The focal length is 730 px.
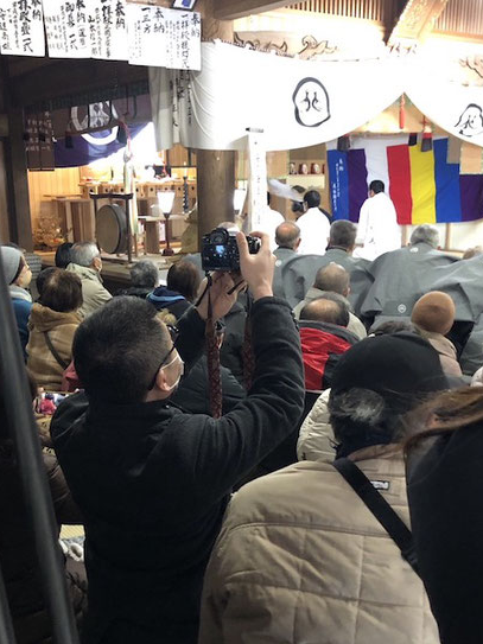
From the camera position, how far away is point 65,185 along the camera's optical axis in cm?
1297

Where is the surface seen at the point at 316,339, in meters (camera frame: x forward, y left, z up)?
(3.60, -0.37, -0.09)

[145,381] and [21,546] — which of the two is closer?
[145,381]

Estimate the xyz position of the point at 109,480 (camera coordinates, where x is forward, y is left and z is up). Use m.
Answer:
(1.82, 0.33, -0.40)

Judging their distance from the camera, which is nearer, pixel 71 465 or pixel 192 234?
pixel 71 465

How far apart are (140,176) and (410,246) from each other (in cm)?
607

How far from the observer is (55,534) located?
578mm

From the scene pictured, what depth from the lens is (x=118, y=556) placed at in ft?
6.48

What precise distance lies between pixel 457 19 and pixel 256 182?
136 inches

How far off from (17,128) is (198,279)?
6.82m

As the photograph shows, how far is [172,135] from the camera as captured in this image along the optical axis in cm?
643

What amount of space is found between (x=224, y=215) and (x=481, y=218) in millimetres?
5234

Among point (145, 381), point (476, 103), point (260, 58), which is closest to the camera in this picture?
point (145, 381)

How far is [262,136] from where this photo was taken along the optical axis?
20.9 feet

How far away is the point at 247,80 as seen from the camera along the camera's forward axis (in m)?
6.26

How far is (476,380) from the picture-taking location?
2.58 m

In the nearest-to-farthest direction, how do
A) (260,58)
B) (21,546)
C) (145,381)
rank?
(145,381), (21,546), (260,58)

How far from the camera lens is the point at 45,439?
2668 mm

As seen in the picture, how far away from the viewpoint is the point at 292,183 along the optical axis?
11.0 meters

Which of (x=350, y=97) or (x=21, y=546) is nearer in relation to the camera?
(x=21, y=546)

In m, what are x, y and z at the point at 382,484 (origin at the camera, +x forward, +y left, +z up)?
(1.39, -0.27, -0.31)

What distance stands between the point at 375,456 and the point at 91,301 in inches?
162

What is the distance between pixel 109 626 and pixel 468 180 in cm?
920
